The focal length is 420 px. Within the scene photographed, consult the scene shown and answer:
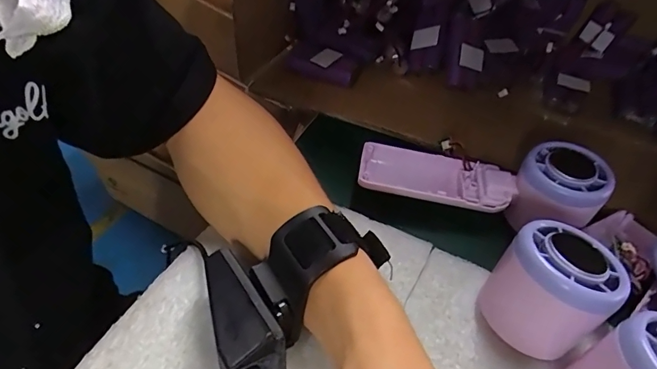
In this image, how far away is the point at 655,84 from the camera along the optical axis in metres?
0.415

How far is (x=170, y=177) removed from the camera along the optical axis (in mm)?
913

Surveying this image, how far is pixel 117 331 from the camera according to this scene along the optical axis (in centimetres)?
22.7

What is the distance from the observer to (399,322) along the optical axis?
17.5cm

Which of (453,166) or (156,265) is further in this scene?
(156,265)

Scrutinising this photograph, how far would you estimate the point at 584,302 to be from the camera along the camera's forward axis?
0.652ft

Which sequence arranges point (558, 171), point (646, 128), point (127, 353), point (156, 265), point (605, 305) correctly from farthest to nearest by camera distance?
point (156, 265) → point (646, 128) → point (558, 171) → point (127, 353) → point (605, 305)

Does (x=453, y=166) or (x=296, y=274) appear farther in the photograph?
(x=453, y=166)

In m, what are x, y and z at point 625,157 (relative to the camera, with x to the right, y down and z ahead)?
(0.269, -0.024, 0.381)

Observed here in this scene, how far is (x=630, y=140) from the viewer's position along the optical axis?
0.389m

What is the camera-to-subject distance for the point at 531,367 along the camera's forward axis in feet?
0.743

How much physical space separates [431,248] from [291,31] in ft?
0.885

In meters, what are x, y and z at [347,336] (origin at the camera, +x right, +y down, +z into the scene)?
(0.008, 0.063, 0.173)

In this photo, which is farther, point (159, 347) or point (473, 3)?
point (473, 3)

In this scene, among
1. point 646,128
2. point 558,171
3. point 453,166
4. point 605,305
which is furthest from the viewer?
point 646,128

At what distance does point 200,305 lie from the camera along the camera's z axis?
0.241 metres

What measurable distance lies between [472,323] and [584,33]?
38.1cm

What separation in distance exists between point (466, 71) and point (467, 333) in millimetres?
269

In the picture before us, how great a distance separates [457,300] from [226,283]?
137 mm

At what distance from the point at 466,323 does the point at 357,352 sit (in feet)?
0.350

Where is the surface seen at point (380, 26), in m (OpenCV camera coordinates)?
(0.046, -0.140, 0.371)

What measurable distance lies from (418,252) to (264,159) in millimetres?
117

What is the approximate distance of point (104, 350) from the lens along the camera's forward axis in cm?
21.9
